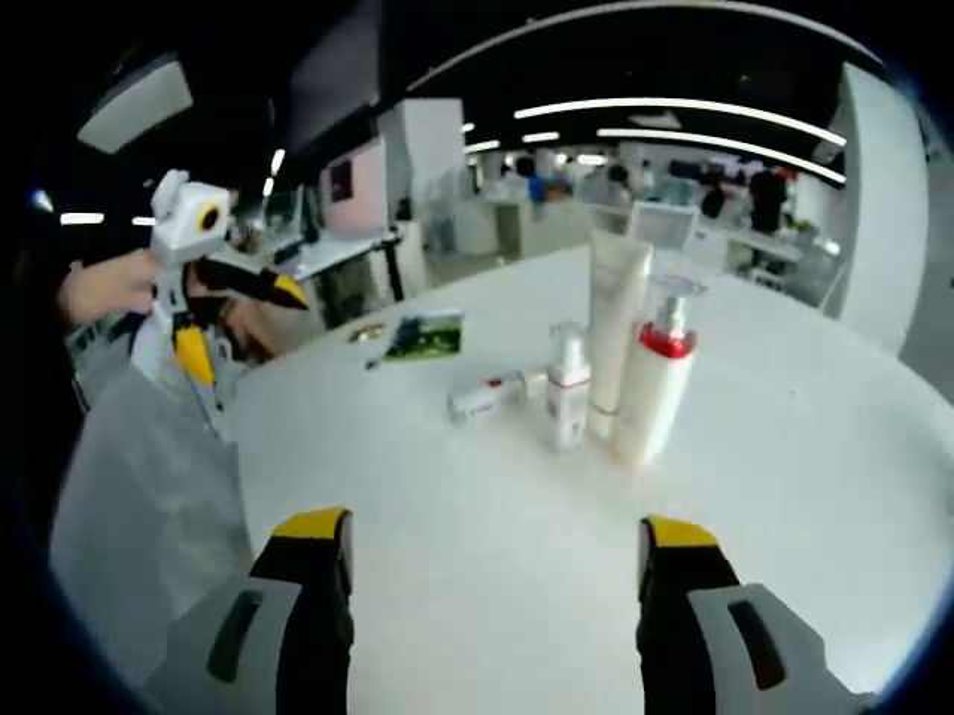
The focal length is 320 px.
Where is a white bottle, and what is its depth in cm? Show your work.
Position in the image: (568, 391)
Endpoints: (549, 385), (589, 388)
Size in the image = √((589 - 549)² + (388 - 385)²) = 40 px
True size ≈ 3.3 cm
Distance = focal length · true size / size in the image = 320 · 3.3 / 40 = 26.4 cm
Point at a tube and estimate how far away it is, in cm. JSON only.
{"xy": [620, 259], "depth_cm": 20.8}
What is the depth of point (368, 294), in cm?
210.5
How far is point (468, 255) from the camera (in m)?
3.89
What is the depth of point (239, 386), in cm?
43.2
